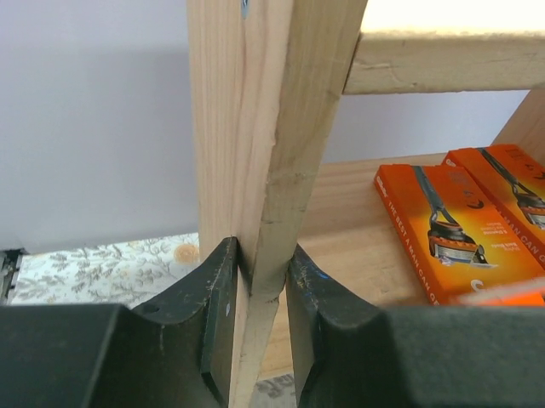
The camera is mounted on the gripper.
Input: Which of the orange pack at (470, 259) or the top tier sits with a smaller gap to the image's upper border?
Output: the top tier
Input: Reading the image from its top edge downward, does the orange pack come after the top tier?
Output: yes
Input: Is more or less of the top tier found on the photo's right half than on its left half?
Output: more
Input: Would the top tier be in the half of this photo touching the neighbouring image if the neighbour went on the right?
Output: yes
